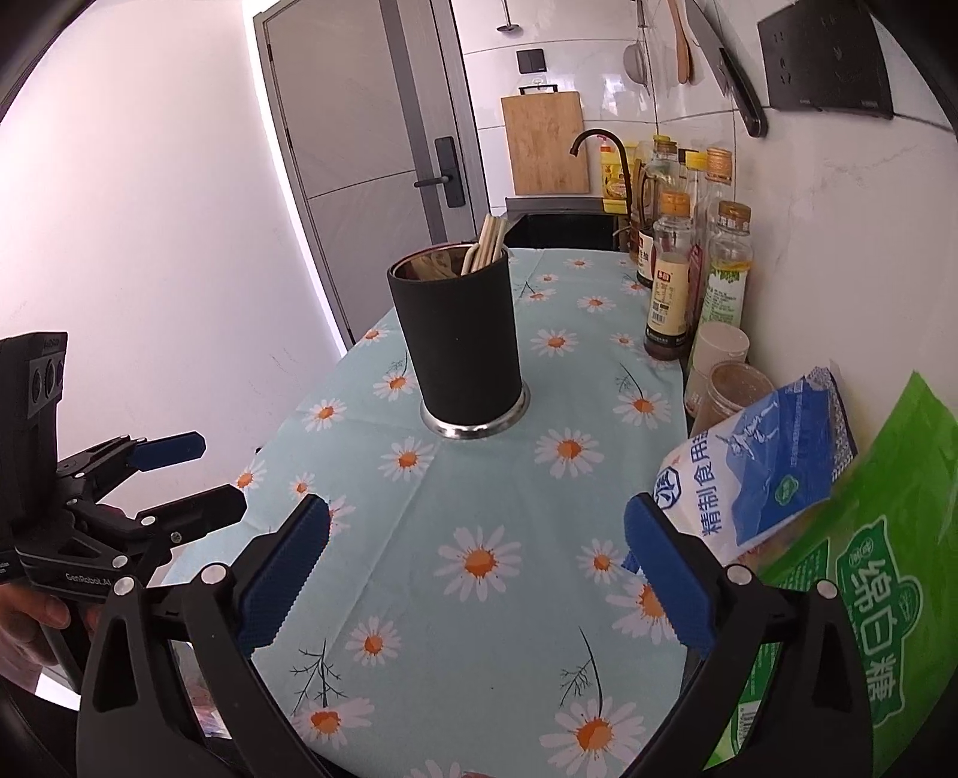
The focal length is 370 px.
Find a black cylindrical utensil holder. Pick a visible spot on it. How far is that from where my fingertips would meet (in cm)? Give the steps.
Where the fingertips would meet: at (477, 499), depth ≈ 12.9 cm
Black cylindrical utensil holder: at (459, 341), depth ≈ 30.3 cm
Ahead = object depth - fingertip depth = 30.3 - 12.9 = 17.4 cm
Right of the fingertips ≈ -1.4 cm
Down from the fingertips ≈ -8.3 cm
Total distance = sqrt(ahead^2 + right^2 + down^2) = sqrt(17.4^2 + (-1.4)^2 + (-8.3)^2) = 19.3 cm
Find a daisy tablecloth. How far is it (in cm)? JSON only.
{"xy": [514, 514], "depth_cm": 28.9}
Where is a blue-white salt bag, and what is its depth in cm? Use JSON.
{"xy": [761, 472], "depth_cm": 16.6}
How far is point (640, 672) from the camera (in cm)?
17.0
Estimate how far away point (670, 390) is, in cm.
36.5
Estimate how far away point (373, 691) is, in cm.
18.6
